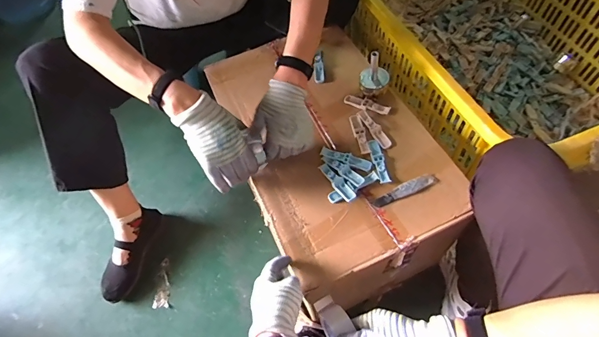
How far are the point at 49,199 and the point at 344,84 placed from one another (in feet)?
2.89

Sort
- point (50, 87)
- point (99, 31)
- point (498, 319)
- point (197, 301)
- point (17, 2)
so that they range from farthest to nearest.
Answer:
point (17, 2)
point (197, 301)
point (50, 87)
point (99, 31)
point (498, 319)

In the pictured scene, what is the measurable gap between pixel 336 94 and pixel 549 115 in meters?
0.68

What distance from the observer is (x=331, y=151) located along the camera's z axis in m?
0.69

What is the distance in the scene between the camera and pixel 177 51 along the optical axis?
1.22 meters

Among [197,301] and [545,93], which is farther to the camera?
[545,93]

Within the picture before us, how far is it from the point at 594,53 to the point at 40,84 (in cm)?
137.6

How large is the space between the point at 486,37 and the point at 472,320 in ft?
3.28

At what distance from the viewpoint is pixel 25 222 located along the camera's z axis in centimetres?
97.2

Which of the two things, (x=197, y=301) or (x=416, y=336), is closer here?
(x=416, y=336)

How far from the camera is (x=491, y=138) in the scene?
0.62m

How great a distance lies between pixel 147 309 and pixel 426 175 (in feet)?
2.32

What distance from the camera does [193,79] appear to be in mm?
1215

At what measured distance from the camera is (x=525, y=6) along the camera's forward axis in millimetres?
1133

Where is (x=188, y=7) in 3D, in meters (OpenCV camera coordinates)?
(-0.256, -0.373, 0.820)

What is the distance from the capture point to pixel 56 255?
918mm

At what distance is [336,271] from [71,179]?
63.1cm

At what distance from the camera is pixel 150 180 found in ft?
3.43

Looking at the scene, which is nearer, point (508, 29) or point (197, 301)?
point (197, 301)

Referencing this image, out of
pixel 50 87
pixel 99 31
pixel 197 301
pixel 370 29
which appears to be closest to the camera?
pixel 99 31

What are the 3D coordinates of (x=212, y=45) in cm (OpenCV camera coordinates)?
(-30.3, -42.6, 123.1)

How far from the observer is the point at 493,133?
0.62m

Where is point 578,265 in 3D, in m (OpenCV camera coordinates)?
(0.369, 0.129, 0.470)
